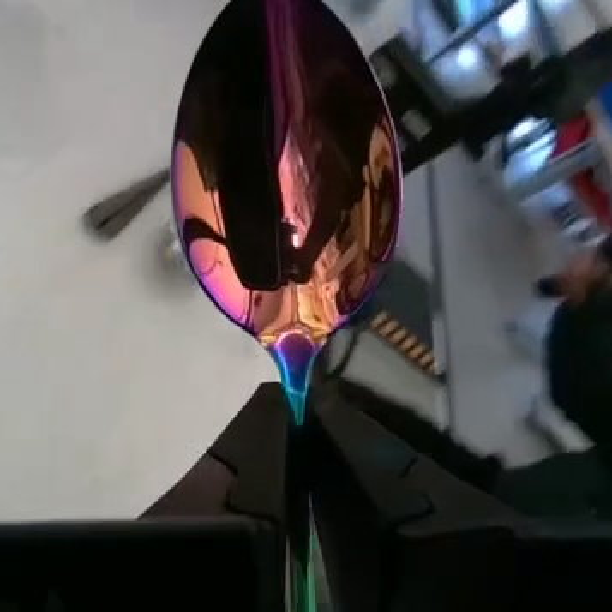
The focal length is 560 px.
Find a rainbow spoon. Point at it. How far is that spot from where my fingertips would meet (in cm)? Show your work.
Where the fingertips would meet: at (296, 411), depth ≈ 11.0 cm
Rainbow spoon: at (287, 172), depth ≈ 9.5 cm
Forward = object depth − fingertip depth = 9.5 − 11.0 = -1.5 cm
Right of the fingertips ≈ -0.3 cm
Down from the fingertips ≈ -4.3 cm
Total distance = √(forward² + right² + down²) = √((-1.5)² + (-0.3)² + (-4.3)²) = 4.6 cm
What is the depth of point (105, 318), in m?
0.287
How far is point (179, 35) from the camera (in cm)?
45.1
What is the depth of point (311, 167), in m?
0.095
